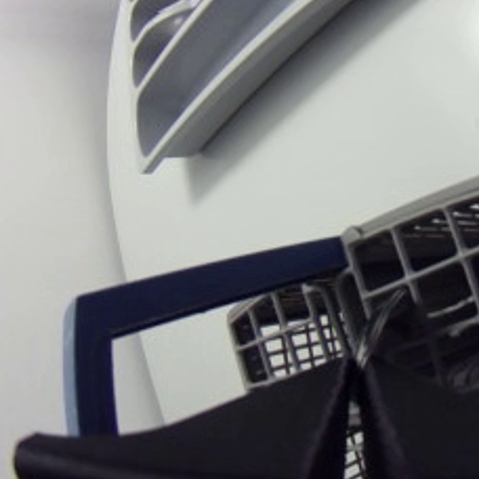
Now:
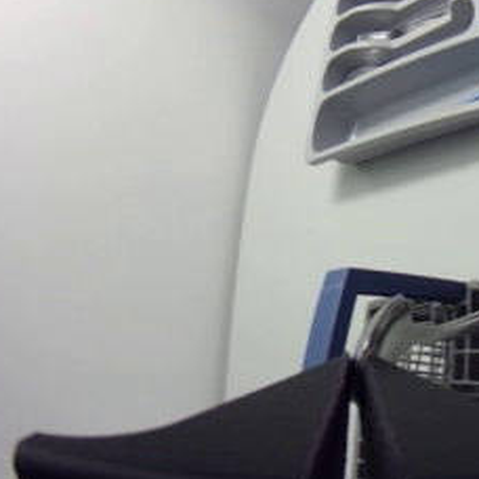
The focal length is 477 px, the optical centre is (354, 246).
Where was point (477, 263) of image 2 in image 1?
[367, 201]
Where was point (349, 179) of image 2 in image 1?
[199, 171]
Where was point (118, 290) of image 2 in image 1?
[23, 396]
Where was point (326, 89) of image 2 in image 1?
[138, 83]
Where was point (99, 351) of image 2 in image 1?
hidden
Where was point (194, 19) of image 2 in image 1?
[5, 76]
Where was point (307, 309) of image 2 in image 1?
[214, 337]
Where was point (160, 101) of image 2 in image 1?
out of view
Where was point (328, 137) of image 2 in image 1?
[159, 134]
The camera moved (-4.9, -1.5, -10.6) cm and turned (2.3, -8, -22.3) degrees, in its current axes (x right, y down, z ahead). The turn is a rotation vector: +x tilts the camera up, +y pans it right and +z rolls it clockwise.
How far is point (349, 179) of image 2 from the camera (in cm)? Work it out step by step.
In image 1: (199, 171)
Lens distortion: too large to triangulate
Estimated depth ≈ 58.0 cm
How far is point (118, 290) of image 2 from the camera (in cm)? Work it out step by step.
In image 1: (23, 396)
Lens distortion: too large to triangulate
Estimated depth ≈ 62.0 cm
